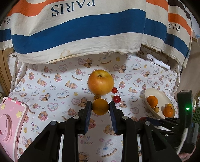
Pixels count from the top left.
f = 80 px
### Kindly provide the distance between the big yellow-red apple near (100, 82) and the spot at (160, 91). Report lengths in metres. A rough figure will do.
0.34 metres.

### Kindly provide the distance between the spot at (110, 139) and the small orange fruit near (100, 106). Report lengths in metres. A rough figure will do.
0.11 metres.

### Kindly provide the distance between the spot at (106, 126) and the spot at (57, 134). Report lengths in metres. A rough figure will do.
0.15 metres.

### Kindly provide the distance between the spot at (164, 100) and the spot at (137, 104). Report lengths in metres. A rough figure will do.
0.20 metres.

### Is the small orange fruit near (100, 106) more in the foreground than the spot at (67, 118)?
Yes.

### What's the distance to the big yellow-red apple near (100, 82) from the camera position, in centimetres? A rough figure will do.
22 centimetres.

